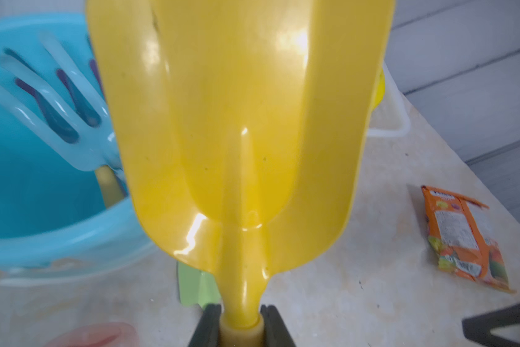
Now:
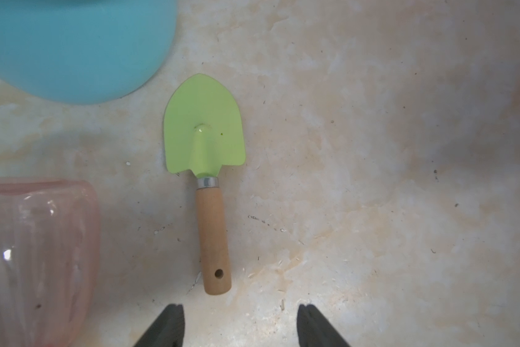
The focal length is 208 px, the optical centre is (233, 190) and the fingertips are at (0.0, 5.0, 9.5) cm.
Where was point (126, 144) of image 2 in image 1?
[150, 285]
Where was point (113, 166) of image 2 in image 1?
[141, 304]
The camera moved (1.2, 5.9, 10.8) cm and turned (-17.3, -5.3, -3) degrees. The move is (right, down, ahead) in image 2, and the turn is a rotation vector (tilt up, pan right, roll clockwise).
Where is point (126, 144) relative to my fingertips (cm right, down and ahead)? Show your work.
Match in image 1: (150, 285)
Lens distortion: small, but non-square pixels can throw off triangulation
Estimated depth ≈ 18.0 cm
Right of the camera ≈ -9.3 cm
Down from the camera ≈ -3.8 cm
Offset = (right, down, depth) - fingertips = (-9.3, -3.8, 18.0) - (0.0, 5.0, 9.5) = (-9.3, -8.8, 8.5) cm
Between the fingers? no
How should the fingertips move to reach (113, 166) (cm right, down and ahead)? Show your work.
Match in image 1: (141, 304)
Lens distortion: small, but non-square pixels can throw off triangulation
Estimated depth ≈ 17.6 cm
Right of the camera = (x - centre x) * depth / focal length = (113 - 233) * 17.6 / 208 = -10.2 cm
Down from the camera = (y - centre y) * depth / focal length = (166 - 190) * 17.6 / 208 = -2.0 cm
Offset = (right, down, depth) - fingertips = (-10.2, -2.0, 17.6) - (0.0, 5.0, 9.5) = (-10.2, -7.0, 8.1) cm
Between the fingers? no
